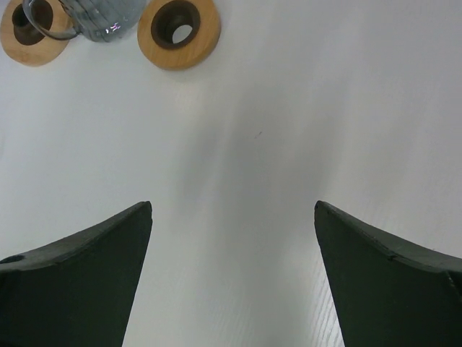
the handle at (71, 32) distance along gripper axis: 0.31 m
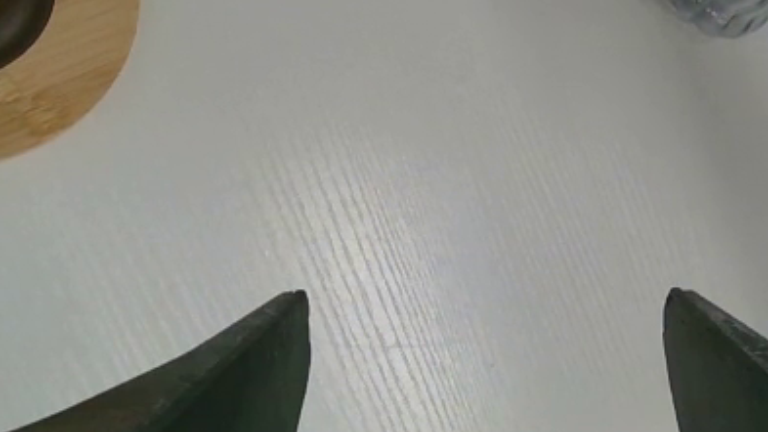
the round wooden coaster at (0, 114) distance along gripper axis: 0.09 m
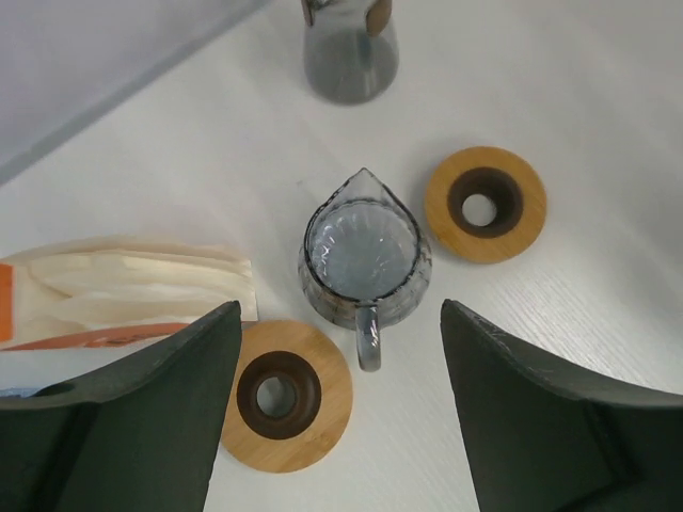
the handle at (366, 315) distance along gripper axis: 0.07 m
